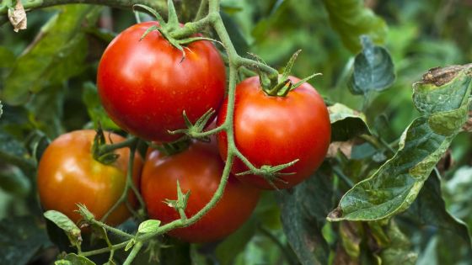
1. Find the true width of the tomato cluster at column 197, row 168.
0.154 m
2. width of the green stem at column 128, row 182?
Maybe 0.005 m.
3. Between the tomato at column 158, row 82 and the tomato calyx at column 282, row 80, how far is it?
0.066 m
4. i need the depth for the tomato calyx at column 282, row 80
I'd estimate 0.578 m.
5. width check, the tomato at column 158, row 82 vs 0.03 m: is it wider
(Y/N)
Y.
